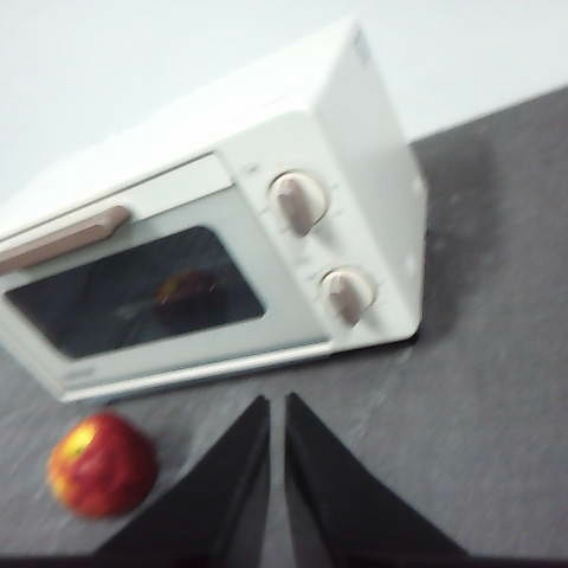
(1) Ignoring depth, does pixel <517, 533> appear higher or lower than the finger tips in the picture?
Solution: In the picture, pixel <517, 533> appears lower than the finger tips.
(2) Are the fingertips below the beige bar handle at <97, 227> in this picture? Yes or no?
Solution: Yes.
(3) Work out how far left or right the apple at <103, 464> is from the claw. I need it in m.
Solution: Approximately 0.121 meters to the left.
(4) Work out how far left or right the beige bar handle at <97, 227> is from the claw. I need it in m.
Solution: Approximately 0.113 meters to the left.
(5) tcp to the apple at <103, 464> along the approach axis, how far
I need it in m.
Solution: About 0.201 meters.
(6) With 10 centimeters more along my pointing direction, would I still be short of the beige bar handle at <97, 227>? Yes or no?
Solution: yes
